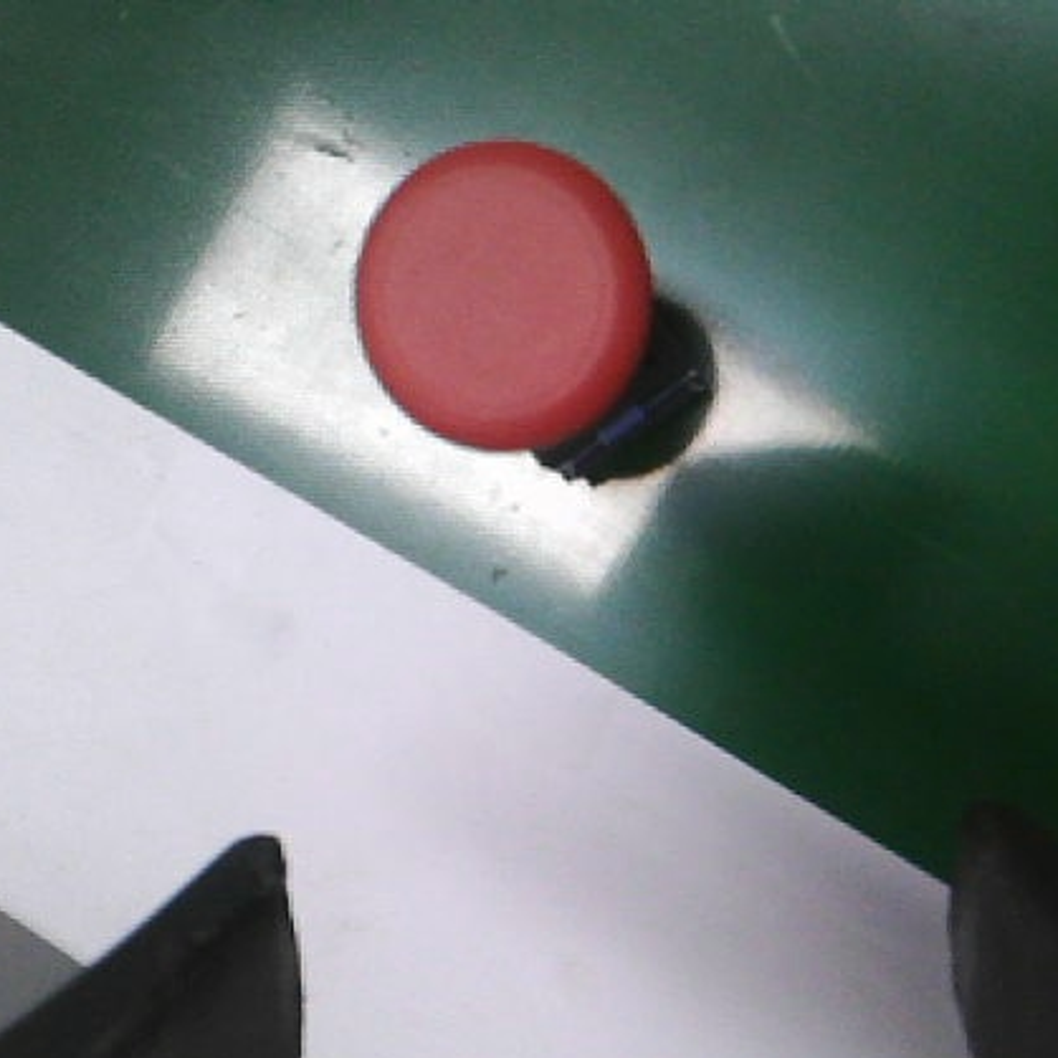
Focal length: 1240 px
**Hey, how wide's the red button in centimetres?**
2.5 centimeters

